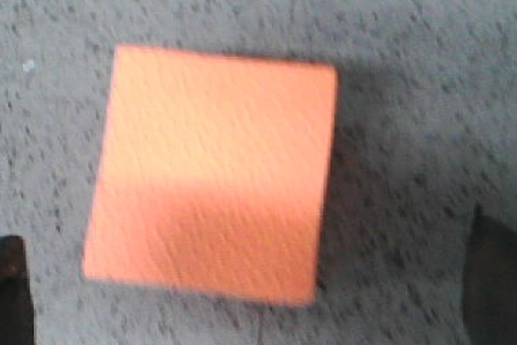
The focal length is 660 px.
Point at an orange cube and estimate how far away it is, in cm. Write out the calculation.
Pixel: (207, 204)
Edge pixels: (197, 290), (224, 56)
Size in pixels = √((224 - 197)² + (290 - 56)²) = 236 px
Actual size ≈ 6.1 cm
Distance = focal length · actual size / size in pixels = 660 · 6.1 / 236 = 17.1 cm
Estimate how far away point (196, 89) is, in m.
0.180
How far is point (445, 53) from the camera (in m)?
0.239
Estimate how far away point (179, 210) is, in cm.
17.2
